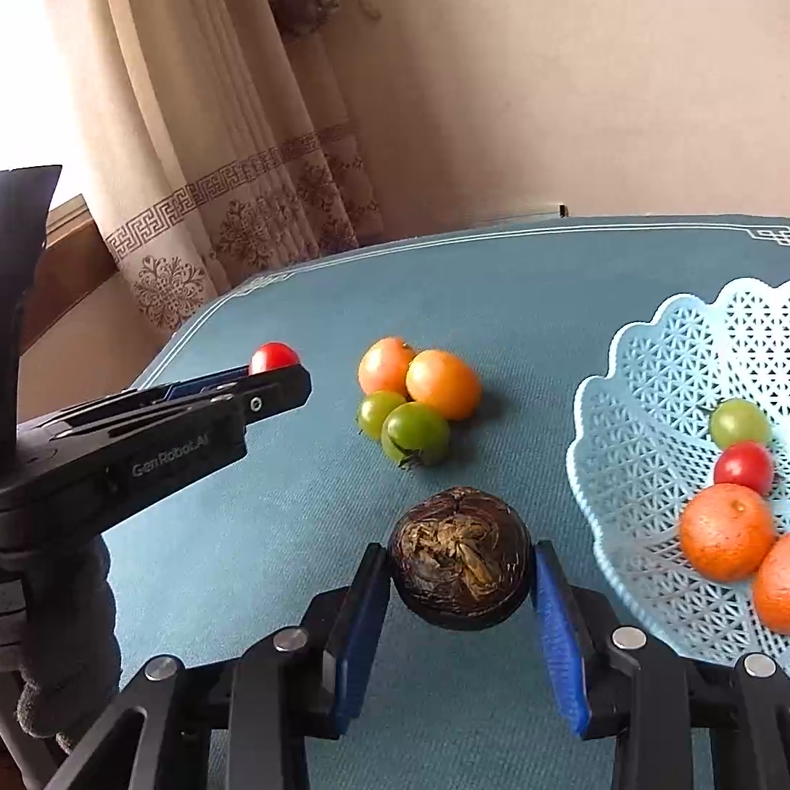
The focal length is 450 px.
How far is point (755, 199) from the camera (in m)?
1.02
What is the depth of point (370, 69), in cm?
98.1
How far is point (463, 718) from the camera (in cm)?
14.6
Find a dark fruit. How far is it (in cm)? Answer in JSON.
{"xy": [461, 557], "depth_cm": 10.5}
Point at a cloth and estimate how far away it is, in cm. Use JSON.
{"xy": [537, 310], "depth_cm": 32.2}
